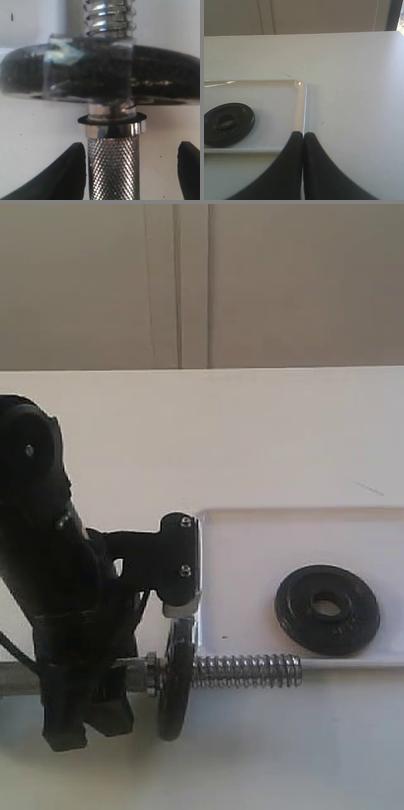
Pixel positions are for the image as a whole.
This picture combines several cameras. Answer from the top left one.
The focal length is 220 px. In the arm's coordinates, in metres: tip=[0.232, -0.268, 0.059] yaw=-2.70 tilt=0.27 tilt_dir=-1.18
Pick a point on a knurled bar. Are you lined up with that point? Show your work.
Knurled bar: at (113, 177)
Going straight down, the gripper lands at: (131, 158)
Offset right in the image ≈ -0.008 m
Offset up in the image ≈ -0.001 m
Image right, in the arm's axes = (cos(yaw), sin(yaw)) = (cos(-2.70), sin(-2.70)) = (-0.904, -0.427)
Image up, in the arm's axes = (-sin(yaw), cos(yaw)) = (0.427, -0.904)
Move = offset right · image right + offset up · image up = -0.008 · (-0.904, -0.427) + (-0.001) · (0.427, -0.904) = (0.007, 0.004) m
Target = tip + move = (0.232, -0.268) + (0.007, 0.004) = (0.239, -0.264) m
Distance to move = √(0.007² + 0.004²) = 0.008 m
Lined up (within 0.02 m)? 0.008 < 0.02, so yes
